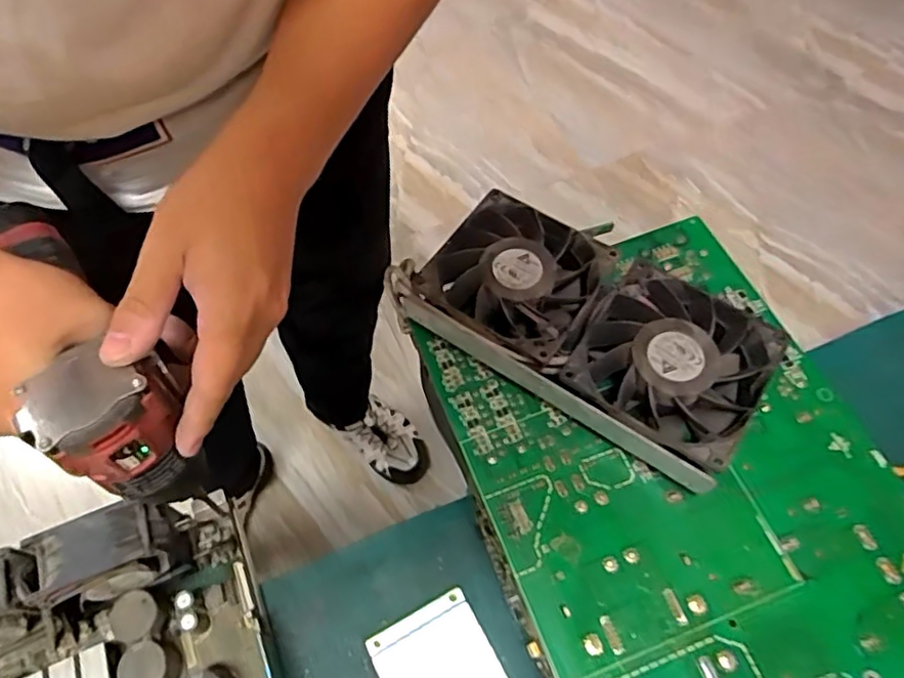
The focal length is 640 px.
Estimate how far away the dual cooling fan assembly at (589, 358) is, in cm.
37.3
